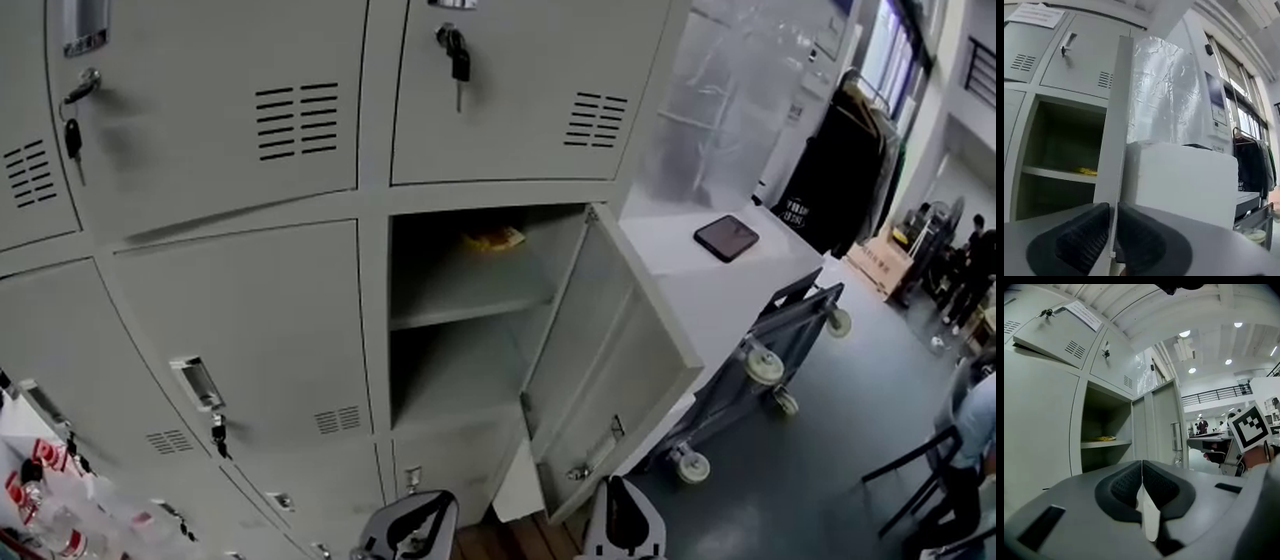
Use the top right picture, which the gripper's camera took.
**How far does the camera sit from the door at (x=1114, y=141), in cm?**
11.9cm

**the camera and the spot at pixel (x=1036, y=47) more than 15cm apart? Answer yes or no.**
yes

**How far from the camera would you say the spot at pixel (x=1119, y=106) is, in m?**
0.124m

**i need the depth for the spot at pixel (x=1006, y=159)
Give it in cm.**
21.8cm

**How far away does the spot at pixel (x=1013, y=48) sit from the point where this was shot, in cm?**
24.7cm

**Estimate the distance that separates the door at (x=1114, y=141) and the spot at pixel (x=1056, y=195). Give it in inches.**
26.9in

